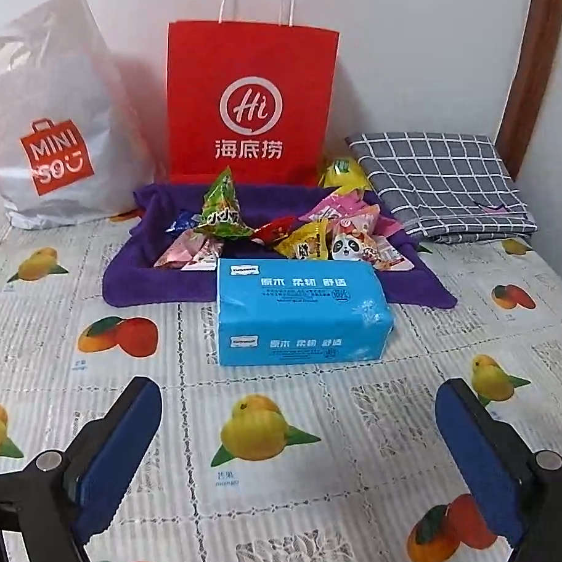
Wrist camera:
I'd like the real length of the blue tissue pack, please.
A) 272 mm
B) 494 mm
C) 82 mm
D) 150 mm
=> D) 150 mm
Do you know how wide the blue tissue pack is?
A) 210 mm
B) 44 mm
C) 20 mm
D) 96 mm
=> D) 96 mm
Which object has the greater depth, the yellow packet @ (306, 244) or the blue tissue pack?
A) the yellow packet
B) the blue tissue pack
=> A) the yellow packet
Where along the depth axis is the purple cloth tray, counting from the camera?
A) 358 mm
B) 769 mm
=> A) 358 mm
